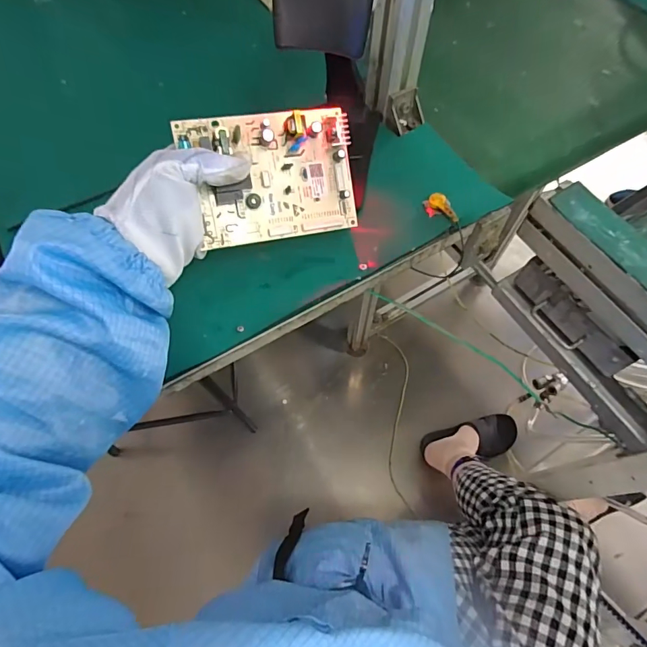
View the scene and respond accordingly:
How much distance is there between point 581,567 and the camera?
1.703 ft

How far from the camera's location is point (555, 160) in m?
0.472

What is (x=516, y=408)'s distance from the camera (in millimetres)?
1061

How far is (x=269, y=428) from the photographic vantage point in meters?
1.091

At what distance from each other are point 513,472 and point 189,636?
3.260 ft

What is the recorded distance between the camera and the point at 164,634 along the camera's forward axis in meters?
0.187

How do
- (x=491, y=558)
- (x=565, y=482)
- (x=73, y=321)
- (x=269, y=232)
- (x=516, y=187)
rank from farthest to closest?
(x=565, y=482) → (x=491, y=558) → (x=516, y=187) → (x=269, y=232) → (x=73, y=321)

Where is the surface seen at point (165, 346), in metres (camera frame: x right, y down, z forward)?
(-0.117, 0.016, 0.317)

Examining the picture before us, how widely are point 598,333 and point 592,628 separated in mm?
337

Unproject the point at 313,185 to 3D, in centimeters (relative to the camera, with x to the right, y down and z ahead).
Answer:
(-0.8, -11.9, 36.4)

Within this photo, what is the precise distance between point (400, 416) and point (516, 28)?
0.823 meters

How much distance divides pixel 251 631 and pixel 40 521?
0.459 ft

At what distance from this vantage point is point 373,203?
42.7 centimetres

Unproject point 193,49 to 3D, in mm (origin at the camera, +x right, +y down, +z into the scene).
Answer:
(-178, -375, 576)

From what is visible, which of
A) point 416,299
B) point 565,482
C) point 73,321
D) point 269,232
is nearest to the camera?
point 73,321

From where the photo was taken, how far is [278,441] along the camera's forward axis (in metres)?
1.073

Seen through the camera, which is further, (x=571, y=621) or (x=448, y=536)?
(x=448, y=536)

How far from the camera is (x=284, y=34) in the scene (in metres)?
0.304

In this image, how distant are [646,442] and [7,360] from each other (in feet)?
1.877

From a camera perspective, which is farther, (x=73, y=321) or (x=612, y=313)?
(x=612, y=313)

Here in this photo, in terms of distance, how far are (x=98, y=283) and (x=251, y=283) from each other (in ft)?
0.454

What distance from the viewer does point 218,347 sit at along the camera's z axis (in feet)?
1.217

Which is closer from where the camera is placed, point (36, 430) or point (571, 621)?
point (36, 430)
